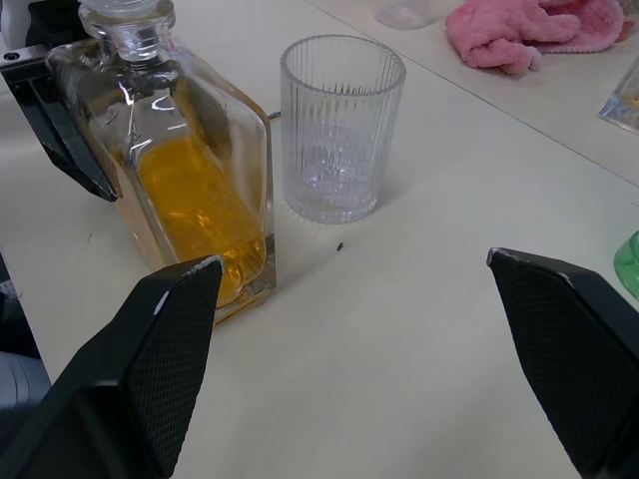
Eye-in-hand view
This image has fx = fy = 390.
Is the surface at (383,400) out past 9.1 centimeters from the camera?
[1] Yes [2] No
1

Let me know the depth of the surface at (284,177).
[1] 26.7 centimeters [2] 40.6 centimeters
1

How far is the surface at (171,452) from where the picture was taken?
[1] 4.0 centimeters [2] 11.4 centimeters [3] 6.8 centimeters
3

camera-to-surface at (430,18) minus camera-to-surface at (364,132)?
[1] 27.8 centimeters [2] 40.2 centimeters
1

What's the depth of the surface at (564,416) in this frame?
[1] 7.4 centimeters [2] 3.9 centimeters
1

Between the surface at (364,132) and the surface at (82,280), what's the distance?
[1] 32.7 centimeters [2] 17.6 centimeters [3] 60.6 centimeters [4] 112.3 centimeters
2

